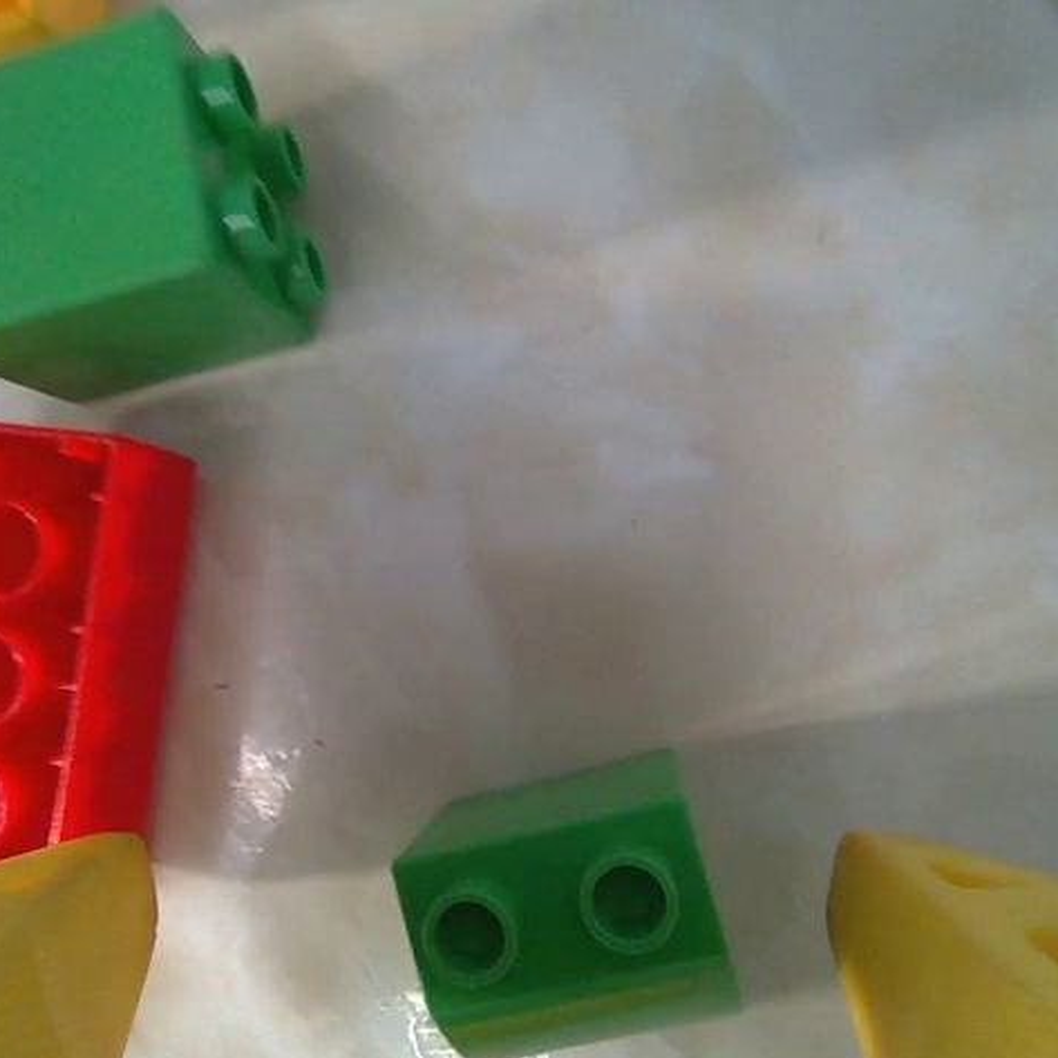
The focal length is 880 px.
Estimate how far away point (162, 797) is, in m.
0.126
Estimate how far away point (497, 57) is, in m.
0.125
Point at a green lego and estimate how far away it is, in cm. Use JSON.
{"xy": [101, 244], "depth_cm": 9.8}
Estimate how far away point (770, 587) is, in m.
0.114
